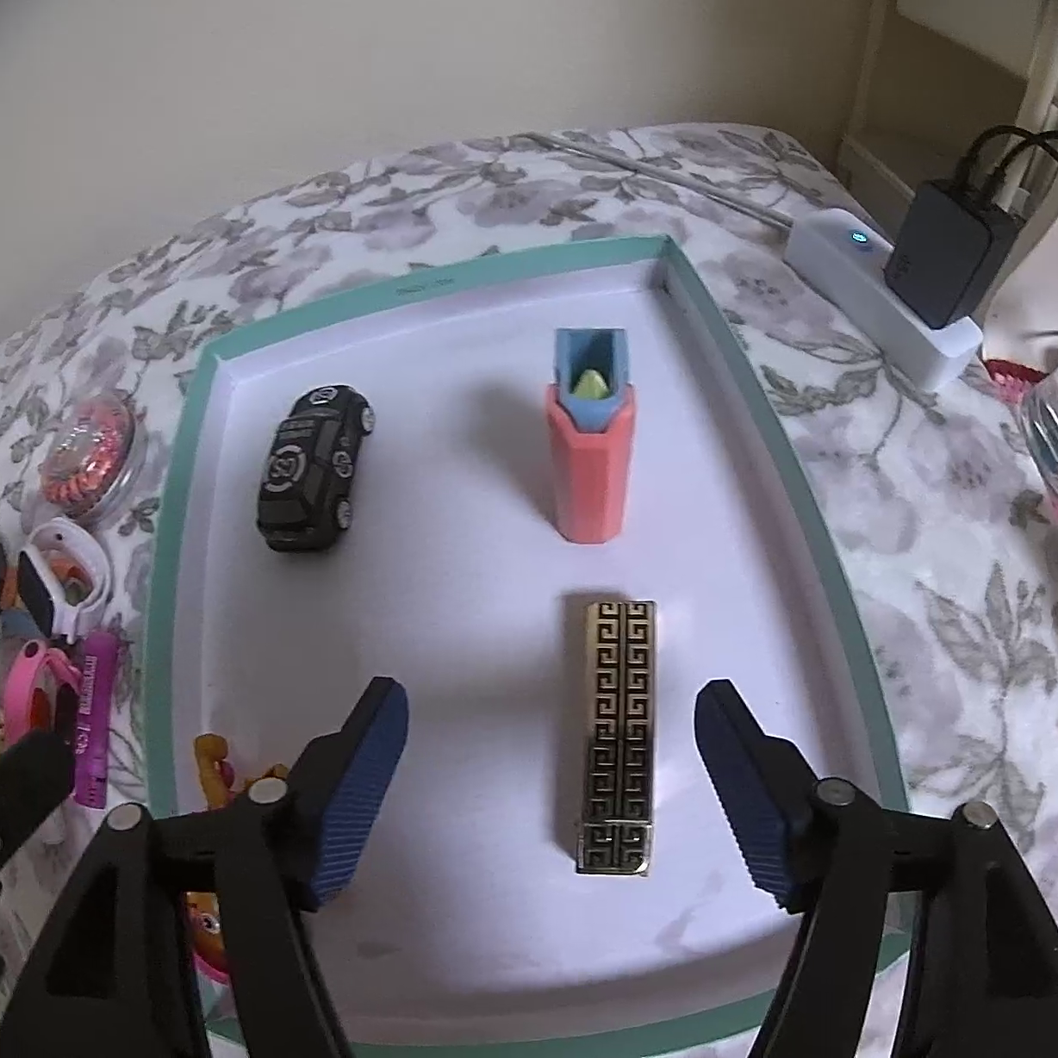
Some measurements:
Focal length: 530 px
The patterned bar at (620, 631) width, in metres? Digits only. 0.018
